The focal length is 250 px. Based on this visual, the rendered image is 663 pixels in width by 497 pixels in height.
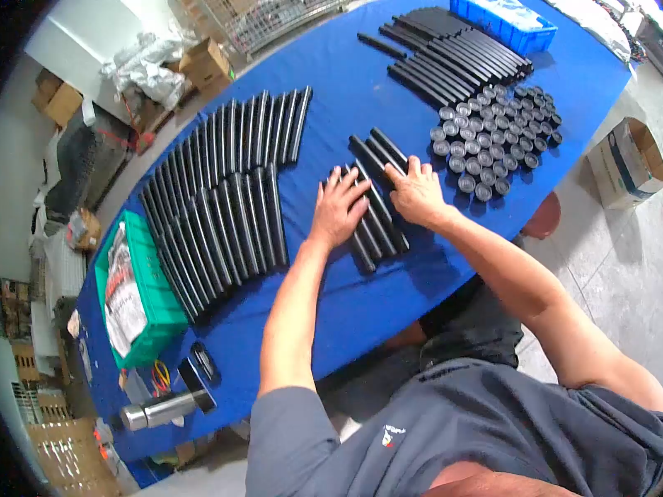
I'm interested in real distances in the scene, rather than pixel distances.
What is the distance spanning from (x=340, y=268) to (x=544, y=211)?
843 mm

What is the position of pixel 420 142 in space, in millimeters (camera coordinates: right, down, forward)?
(195, -238, 508)

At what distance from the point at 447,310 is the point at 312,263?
32.7 cm

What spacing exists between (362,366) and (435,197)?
0.412 m

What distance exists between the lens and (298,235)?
53.7 cm

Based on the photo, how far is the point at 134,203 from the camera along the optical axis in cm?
65.1

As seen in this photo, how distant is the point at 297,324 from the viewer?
34.8 centimetres

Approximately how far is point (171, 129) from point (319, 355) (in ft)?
8.223

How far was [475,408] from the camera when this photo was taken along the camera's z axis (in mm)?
191

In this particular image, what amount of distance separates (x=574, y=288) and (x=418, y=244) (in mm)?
1083

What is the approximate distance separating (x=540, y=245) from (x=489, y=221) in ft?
2.769

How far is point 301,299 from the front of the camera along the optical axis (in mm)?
378

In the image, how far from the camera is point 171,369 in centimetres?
57.3

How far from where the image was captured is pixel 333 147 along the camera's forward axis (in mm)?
556

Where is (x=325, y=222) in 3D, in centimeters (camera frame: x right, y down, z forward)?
(-1.2, -4.9, 47.1)

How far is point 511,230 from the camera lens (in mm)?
443

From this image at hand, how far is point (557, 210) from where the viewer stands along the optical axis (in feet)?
2.310

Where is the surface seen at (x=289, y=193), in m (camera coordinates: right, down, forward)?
(-0.096, -0.124, 0.562)
